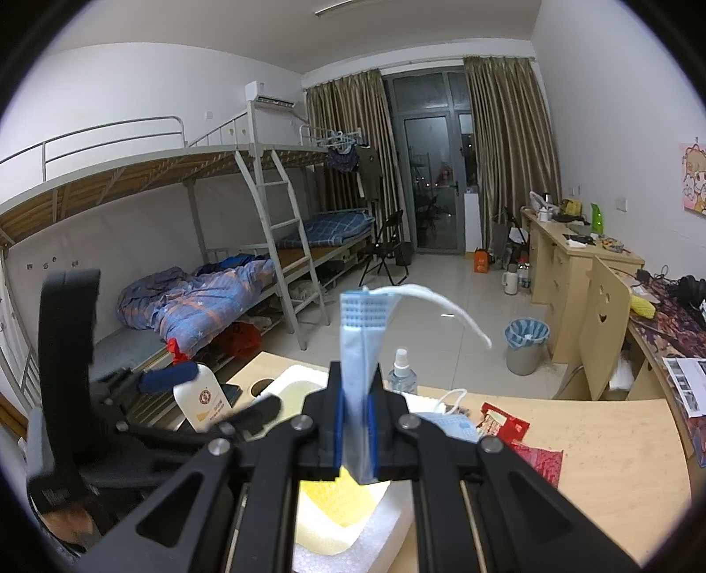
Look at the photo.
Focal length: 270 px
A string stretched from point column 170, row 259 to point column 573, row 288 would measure 2.99 m.
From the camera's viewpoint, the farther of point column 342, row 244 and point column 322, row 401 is point column 342, row 244.
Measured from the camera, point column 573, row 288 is 1.11 m away.
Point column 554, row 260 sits 1.38 m from the camera.
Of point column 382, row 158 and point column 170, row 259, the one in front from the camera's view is point column 170, row 259.
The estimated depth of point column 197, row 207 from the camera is 2.20 m.
